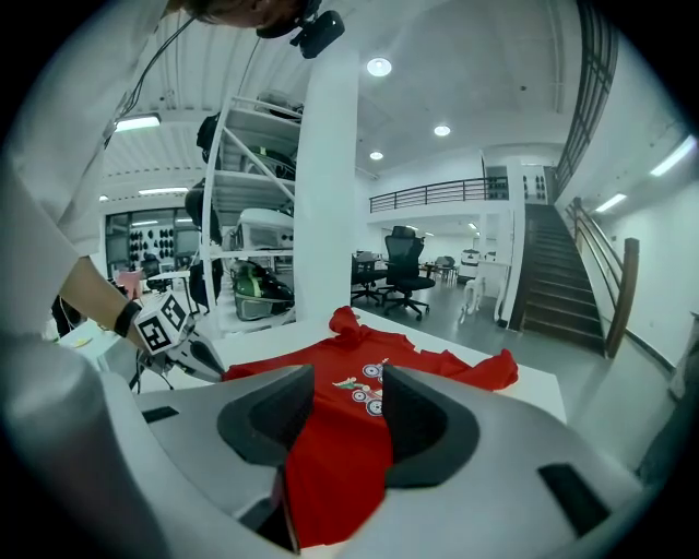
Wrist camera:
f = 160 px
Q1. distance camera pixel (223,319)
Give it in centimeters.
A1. 88.3cm.

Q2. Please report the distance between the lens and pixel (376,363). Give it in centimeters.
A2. 38.6cm.

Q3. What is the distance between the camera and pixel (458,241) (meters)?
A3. 5.341m.

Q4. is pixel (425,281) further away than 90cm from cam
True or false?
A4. True.

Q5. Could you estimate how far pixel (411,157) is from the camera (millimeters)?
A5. 5301mm.

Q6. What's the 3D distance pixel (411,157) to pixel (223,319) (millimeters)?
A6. 7587mm.

